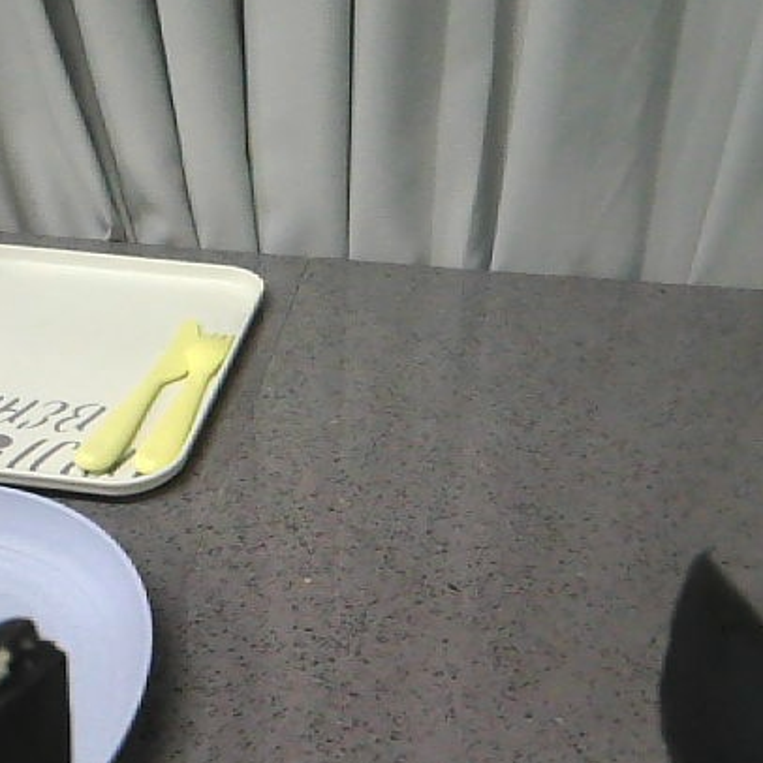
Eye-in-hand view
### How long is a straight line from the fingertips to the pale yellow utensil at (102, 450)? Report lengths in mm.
The gap is 400 millimeters.

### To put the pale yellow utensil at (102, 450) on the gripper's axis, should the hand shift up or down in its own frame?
Move the gripper down.

